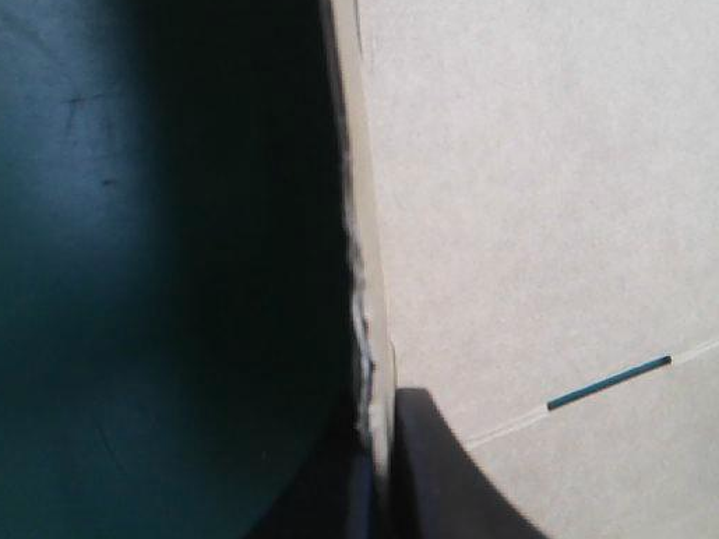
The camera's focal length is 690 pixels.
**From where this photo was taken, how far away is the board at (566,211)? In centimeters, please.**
The camera is 21.8 centimeters from the board at (566,211).

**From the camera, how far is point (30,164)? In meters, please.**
About 0.141 meters from the camera.

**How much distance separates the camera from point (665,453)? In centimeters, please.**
26.0 centimeters.

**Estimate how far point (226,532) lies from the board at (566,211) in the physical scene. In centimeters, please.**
Close to 13.7 centimeters.

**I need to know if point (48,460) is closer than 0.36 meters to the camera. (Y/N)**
Y

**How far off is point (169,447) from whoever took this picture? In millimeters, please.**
It's about 161 millimeters away.

